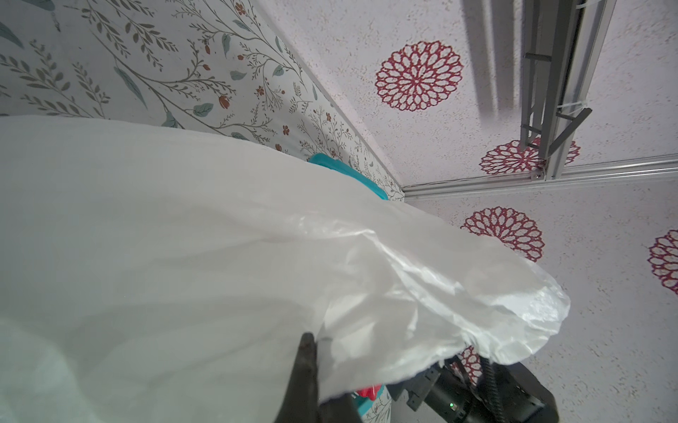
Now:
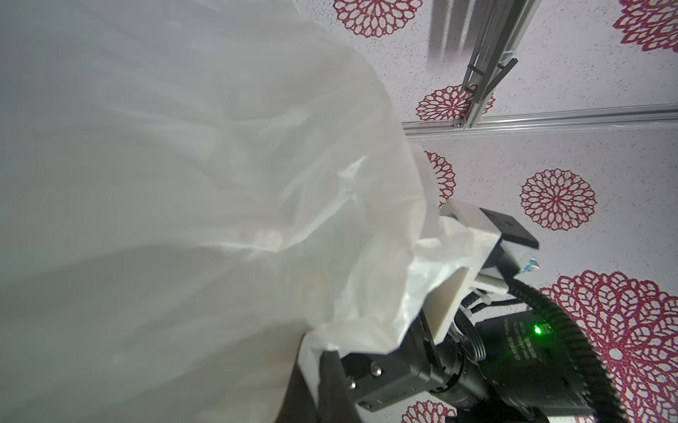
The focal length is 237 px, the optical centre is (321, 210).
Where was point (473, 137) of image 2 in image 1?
[560, 189]
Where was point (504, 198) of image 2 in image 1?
[622, 264]
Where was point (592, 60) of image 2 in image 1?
out of view
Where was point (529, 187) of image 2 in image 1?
[661, 249]
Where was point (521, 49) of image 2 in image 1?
[597, 97]
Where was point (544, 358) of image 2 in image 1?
moved
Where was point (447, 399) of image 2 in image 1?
out of view
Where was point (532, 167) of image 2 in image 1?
[661, 223]
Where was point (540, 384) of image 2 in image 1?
moved
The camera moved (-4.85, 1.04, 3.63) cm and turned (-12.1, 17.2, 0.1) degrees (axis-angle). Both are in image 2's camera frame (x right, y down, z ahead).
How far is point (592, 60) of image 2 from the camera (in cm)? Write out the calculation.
In image 1: out of view, so can't triangulate
Depth ≈ 50.9 cm
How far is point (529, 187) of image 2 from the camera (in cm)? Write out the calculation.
In image 1: (661, 249)
Lens distortion: small
With the camera's turn undone = (661, 249) rotated by (12.1, -17.2, -0.1) degrees = (504, 194)
Disparity in x = 504 − 529 = -25 px
Pixels from centre = 504 − 321 = 183 px
Depth = (focal length × move right − pixels from centre × move ahead) ÷ disparity = (237 × (-4.85) − 183 × 3.63) ÷ (-25) = (-1149.45 − 664.29) ÷ (-25) = -1813.74 ÷ (-25) = 72.5 cm
